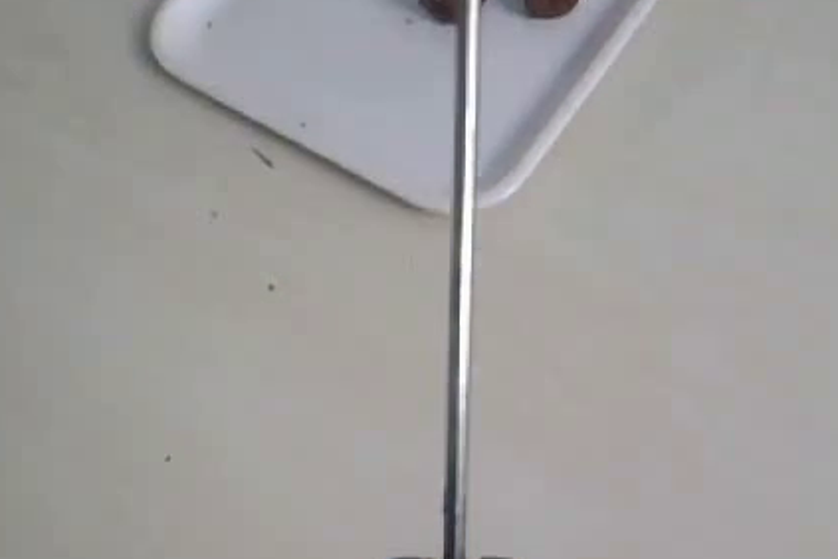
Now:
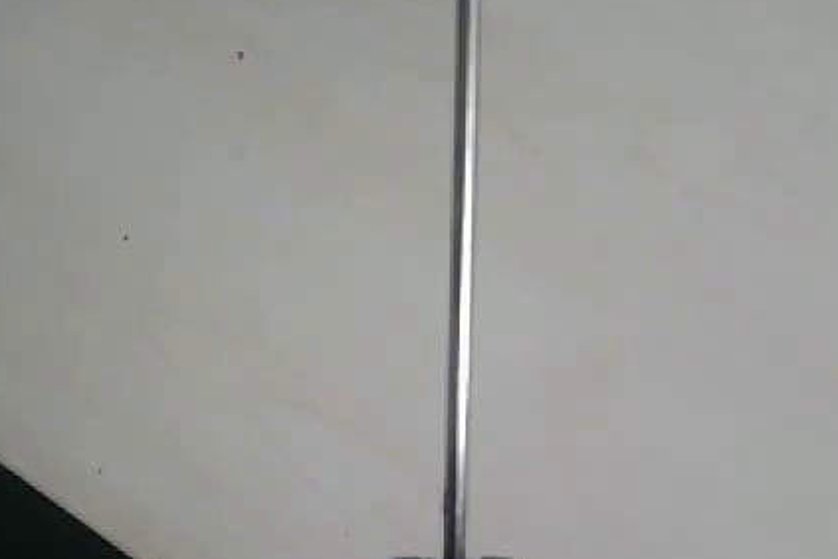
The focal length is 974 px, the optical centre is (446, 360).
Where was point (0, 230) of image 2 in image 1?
[49, 453]
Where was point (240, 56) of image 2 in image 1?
[270, 289]
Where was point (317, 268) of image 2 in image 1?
[339, 477]
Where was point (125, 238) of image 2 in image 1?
[162, 456]
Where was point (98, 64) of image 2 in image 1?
[141, 299]
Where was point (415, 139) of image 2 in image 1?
[426, 355]
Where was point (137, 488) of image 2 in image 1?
out of view
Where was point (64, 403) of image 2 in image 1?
out of view
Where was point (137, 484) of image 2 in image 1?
out of view
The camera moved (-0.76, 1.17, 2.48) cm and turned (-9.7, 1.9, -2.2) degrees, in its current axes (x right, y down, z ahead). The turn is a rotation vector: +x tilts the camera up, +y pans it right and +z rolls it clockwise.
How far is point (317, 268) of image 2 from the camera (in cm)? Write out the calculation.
In image 1: (339, 477)
Lens distortion: small
Without the rotation = (339, 477) rotated by (9.7, -1.9, 2.2) degrees = (306, 307)
Parallax in y = 307 - 268 = 39 px
Pixels from centre = 307 - 360 = -53 px
Depth = (focal length × move down - pixels from centre × move ahead) / parallax = (974 × 1.17 - (-53) × 2.48) / 39 = (1139.58 - (-131.44)) / 39 = 1271.02 / 39 = 32.6 cm
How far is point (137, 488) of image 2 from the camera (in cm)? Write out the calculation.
In image 1: out of view, so can't triangulate
Depth by eye ≈ 32.7 cm
